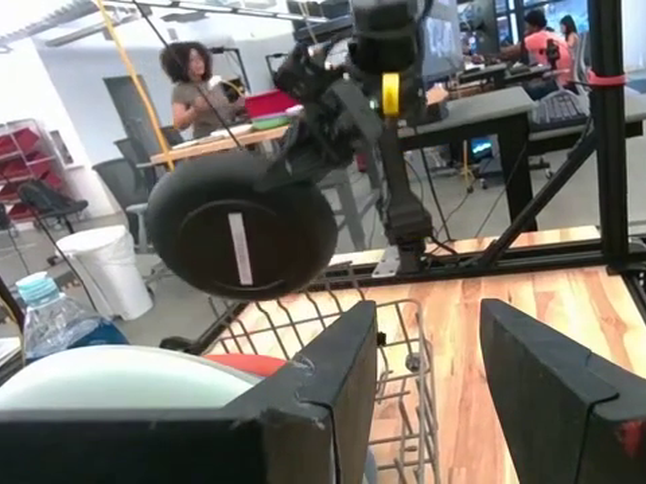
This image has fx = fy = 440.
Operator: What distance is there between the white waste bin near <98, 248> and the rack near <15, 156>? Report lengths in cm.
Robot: 280.1cm
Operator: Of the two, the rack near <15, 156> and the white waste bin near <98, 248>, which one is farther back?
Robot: the rack
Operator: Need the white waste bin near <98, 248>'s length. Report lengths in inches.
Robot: 23.5in
